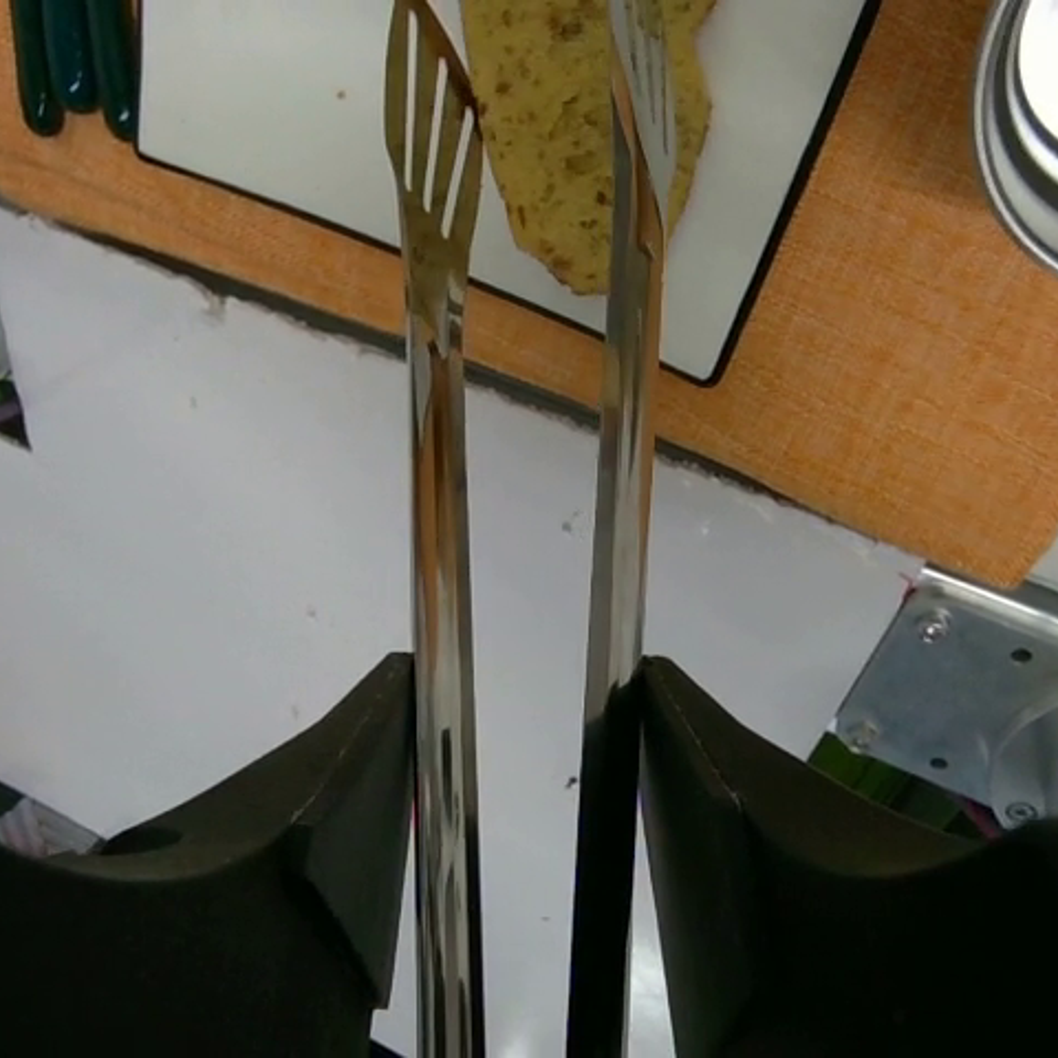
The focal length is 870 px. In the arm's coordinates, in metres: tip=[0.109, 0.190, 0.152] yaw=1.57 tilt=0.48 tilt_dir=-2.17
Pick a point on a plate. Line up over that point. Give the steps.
Plate: pixel (265, 113)
Going straight down, the gripper lands at: (715, 366)
Gap right in the image ≈ -0.155 m
Gap up in the image ≈ 0.060 m
Image right, in the arm's axes = (cos(yaw), sin(yaw)) = (cos(1.57), sin(1.57)) = (0.001, 1.000)
Image up, in the arm's axes = (-sin(yaw), cos(yaw)) = (-1.000, 0.001)
Move = gap right × image right + gap up × image up = -0.155 × (0.001, 1.000) + 0.060 × (-1.000, 0.001) = (-0.060, -0.155) m
New position = tip + move = (0.109, 0.190) + (-0.060, -0.155) = (0.049, 0.035) m
Length of the move = √((-0.060)² + (-0.155)²) = 0.166 m
Lined up to begin with (within 0.02 m)? 0.166 ≥ 0.02, so no
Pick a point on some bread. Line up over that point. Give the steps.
Bread: pixel (560, 133)
Going straight down, the gripper lands at: (715, 366)
Gap right in the image ≈ -0.043 m
Gap up in the image ≈ 0.063 m
Image right, in the arm's axes = (cos(yaw), sin(yaw)) = (cos(1.57), sin(1.57)) = (0.001, 1.000)
Image up, in the arm's axes = (-sin(yaw), cos(yaw)) = (-1.000, 0.001)
Move = gap right × image right + gap up × image up = -0.043 × (0.001, 1.000) + 0.063 × (-1.000, 0.001) = (-0.063, -0.043) m
New position = tip + move = (0.109, 0.190) + (-0.063, -0.043) = (0.046, 0.147) m
Length of the move = √((-0.063)² + (-0.043)²) = 0.076 m
Lined up to begin with (within 0.02 m)? 0.076 ≥ 0.02, so no
